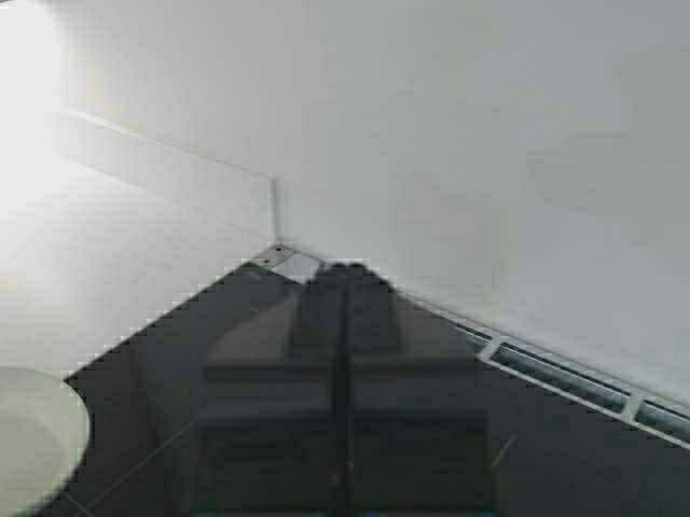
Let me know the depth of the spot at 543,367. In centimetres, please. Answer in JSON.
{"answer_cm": 79.9}

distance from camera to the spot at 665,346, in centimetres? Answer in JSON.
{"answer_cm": 73.9}

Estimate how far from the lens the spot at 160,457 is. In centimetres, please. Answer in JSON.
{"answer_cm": 67.1}

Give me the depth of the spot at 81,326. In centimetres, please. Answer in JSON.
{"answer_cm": 85.1}

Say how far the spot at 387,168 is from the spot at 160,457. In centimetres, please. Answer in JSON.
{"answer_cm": 41.6}

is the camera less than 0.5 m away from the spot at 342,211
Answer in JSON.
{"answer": false}

